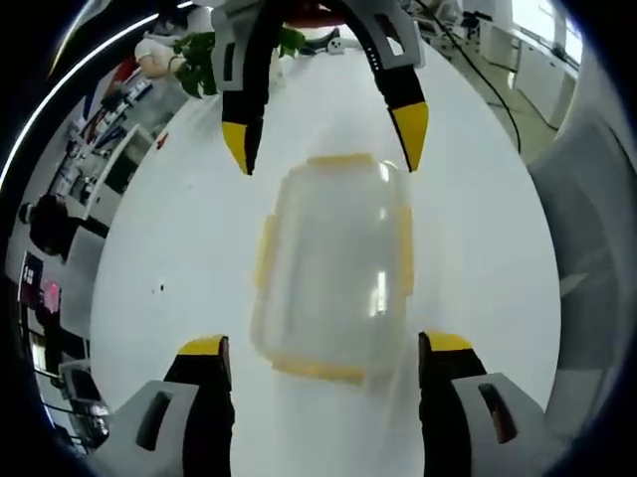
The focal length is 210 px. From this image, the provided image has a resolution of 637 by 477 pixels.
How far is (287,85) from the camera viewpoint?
1.448ft

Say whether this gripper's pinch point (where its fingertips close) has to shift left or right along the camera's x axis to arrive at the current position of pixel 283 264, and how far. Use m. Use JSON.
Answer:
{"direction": "left", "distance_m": 0.044}

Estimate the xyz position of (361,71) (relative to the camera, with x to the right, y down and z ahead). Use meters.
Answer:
(0.092, -0.411, 0.390)

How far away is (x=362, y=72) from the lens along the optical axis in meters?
0.386

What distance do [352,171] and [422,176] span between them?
3.57 inches

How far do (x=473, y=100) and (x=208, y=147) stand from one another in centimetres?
58.9

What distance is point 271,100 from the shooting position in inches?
16.61

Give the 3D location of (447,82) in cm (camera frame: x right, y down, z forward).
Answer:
(27.1, -34.3, 30.8)

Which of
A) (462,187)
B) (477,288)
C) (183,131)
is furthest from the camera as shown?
(183,131)

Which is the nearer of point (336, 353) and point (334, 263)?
point (336, 353)

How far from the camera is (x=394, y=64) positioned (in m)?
0.081

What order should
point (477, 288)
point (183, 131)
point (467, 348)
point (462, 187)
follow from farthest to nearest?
point (183, 131), point (462, 187), point (477, 288), point (467, 348)

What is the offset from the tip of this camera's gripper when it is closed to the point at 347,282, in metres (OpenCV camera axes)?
(0.027, -0.006, 0.086)

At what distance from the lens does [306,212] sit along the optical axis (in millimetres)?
258

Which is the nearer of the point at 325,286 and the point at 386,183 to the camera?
the point at 325,286

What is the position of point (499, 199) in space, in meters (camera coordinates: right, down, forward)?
(0.220, -0.050, 0.195)

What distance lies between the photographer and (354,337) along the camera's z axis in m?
0.187

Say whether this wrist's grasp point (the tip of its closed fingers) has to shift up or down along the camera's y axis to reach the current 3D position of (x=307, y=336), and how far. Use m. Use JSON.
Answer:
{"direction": "down", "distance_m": 0.048}

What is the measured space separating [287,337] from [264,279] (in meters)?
0.072

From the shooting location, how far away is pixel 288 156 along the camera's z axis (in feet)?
1.020

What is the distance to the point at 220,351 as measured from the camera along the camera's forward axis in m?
0.081

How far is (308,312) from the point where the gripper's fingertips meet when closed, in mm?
89

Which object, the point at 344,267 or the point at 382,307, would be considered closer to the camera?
the point at 382,307

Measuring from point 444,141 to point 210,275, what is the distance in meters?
0.385

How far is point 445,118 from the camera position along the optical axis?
26.6 cm

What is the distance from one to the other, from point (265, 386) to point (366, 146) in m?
0.332

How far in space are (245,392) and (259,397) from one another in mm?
20
